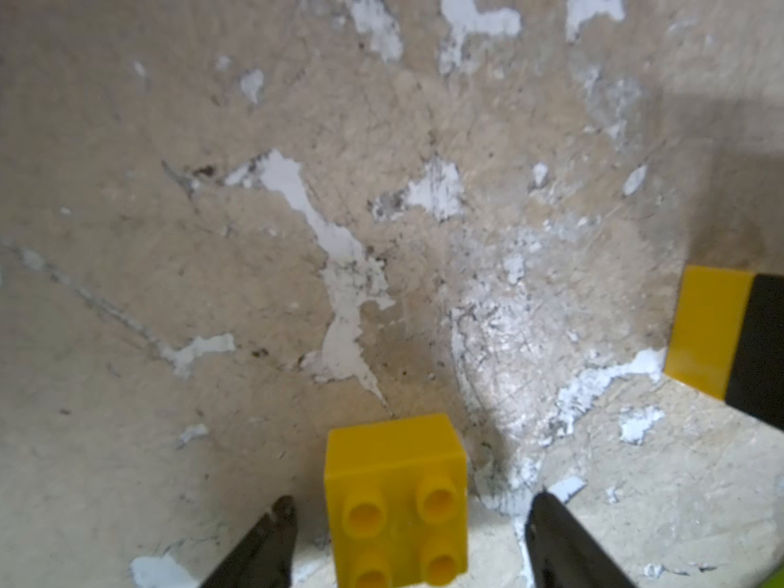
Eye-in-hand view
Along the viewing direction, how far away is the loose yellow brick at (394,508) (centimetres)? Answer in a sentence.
Along the camera's viewing axis, the loose yellow brick at (394,508) is 7.8 centimetres out.
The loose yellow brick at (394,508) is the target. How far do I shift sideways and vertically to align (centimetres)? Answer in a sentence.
Aiming the tool tip at the loose yellow brick at (394,508) without moving forward requires 0.6 centimetres left and 1.7 centimetres up.
